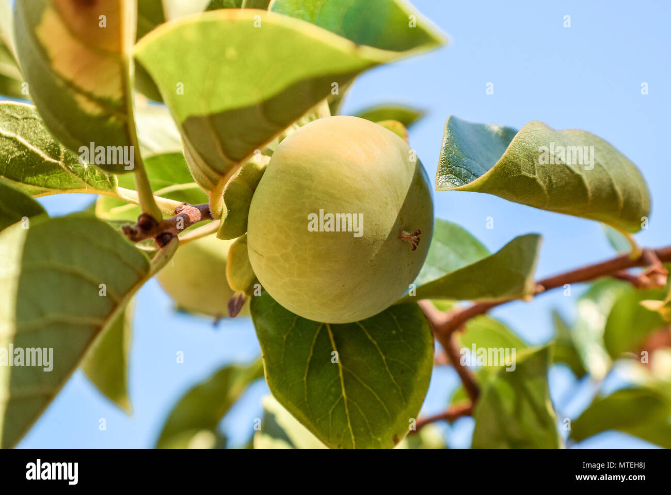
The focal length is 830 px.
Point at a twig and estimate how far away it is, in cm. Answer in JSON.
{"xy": [166, 224], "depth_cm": 22.0}
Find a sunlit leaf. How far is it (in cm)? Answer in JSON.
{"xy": [240, 81], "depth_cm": 18.7}
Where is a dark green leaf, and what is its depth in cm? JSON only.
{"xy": [539, 179], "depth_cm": 23.4}
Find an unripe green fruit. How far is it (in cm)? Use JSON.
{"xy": [340, 188], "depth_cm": 21.5}
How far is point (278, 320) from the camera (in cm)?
26.9
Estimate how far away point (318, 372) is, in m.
0.271
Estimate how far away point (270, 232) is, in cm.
21.9
